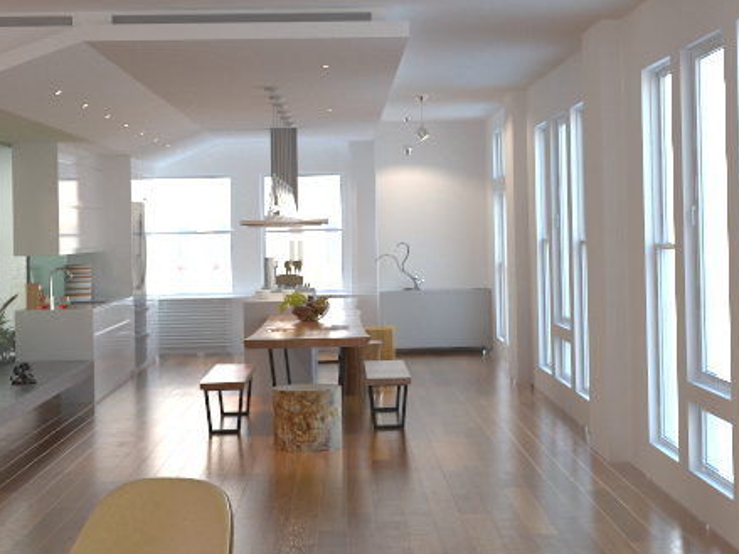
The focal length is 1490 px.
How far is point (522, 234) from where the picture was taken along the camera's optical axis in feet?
45.3

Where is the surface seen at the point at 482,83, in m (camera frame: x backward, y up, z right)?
(-12.92, 1.69, 0.98)

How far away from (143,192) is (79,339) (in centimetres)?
374

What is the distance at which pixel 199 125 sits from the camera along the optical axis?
14.9 metres

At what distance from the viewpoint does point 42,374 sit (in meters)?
11.8

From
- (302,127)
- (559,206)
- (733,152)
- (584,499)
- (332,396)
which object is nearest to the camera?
(733,152)

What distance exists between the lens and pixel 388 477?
880cm

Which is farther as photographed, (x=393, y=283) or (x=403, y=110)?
(x=393, y=283)

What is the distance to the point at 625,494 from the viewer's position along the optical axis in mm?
8057

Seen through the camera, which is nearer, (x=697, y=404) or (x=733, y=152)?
(x=733, y=152)

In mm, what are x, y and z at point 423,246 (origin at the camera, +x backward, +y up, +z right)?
(-17704, 362, 642)

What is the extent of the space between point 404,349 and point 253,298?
416 centimetres

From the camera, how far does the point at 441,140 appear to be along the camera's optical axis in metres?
17.7

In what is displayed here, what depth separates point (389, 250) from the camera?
17698 mm

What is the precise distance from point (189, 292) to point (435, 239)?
3098mm

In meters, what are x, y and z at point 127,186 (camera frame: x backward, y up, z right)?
(-15.58, 0.95, -2.51)

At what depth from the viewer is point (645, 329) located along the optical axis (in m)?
8.53

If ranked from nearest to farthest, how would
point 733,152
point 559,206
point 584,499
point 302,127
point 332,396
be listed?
point 733,152, point 584,499, point 332,396, point 559,206, point 302,127

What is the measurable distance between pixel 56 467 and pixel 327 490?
2.06 metres

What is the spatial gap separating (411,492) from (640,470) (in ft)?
4.78

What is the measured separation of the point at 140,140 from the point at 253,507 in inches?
278

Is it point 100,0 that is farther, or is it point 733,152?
point 100,0

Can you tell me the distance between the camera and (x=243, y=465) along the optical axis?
370 inches
